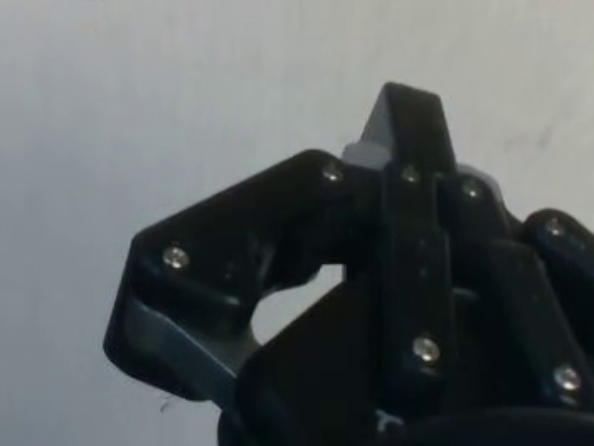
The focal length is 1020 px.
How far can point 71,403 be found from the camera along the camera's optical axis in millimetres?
561

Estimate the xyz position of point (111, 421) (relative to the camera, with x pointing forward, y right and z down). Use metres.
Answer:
(0.564, -0.103, 0.111)

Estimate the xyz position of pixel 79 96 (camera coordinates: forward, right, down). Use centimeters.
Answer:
(51.6, -10.9, -6.3)

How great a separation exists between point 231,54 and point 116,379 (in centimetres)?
18.8

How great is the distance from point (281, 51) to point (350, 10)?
0.038 m

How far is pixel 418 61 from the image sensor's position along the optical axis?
511mm

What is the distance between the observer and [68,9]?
1.654ft

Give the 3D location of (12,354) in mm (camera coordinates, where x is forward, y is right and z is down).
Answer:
(553, -155, 72)

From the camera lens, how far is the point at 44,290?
0.543 metres

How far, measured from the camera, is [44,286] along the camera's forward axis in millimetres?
543

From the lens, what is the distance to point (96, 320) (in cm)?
54.8

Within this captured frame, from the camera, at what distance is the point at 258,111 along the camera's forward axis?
0.517m

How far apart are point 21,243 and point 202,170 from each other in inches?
4.11

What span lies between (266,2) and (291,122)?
2.33 inches

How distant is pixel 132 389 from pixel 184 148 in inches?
5.46

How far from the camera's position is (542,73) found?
20.20 inches

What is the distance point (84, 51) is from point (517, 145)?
0.221 meters

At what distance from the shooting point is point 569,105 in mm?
517
